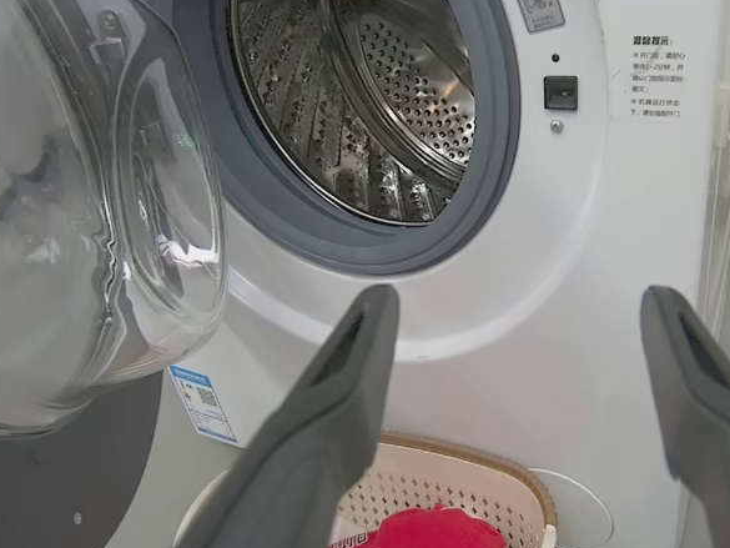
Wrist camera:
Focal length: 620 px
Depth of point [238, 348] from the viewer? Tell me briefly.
The camera is 692 mm from point [238, 348].

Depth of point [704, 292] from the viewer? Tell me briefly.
The camera is 396 mm from point [704, 292].

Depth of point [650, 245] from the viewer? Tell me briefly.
The camera is 375 mm from point [650, 245].

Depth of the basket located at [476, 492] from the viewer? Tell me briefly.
The camera is 574 mm from the basket located at [476, 492].

